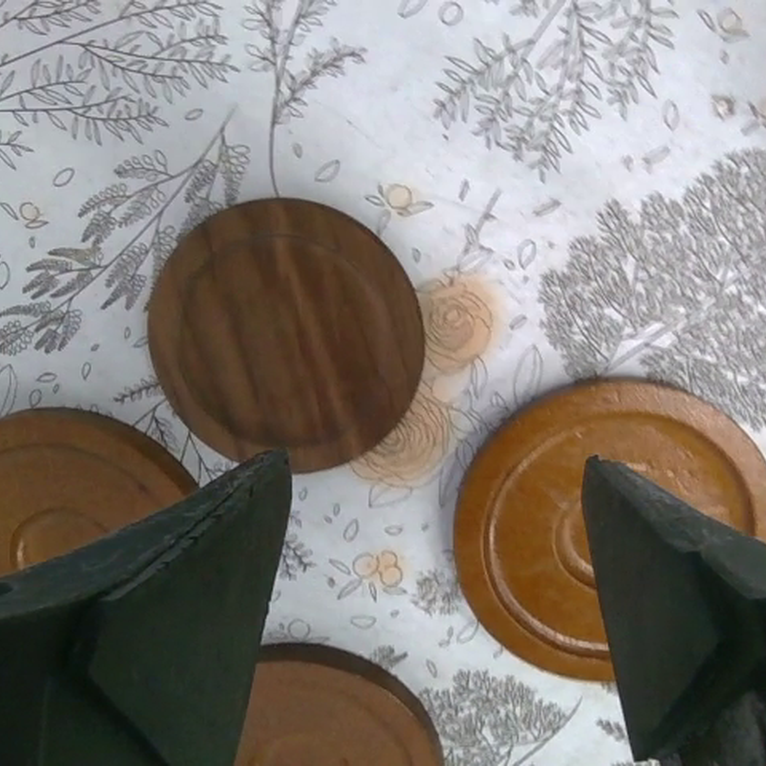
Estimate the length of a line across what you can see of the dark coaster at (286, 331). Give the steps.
Real span ≈ 9.0 cm
Edges: (147, 307), (423, 359)
Span in the image = √((423 − 147)² + (359 − 307)²) = 281 px
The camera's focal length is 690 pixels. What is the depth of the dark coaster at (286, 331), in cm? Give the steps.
Distance = focal length × real span ÷ span in the image = 690 × 9.0 ÷ 281 = 22.1 cm
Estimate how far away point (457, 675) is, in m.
0.26
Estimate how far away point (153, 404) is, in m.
0.23
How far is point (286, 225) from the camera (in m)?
0.21
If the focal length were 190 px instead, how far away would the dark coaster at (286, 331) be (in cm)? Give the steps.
Distance = focal length × real span ÷ span in the image = 190 × 9.0 ÷ 281 = 6.1 cm
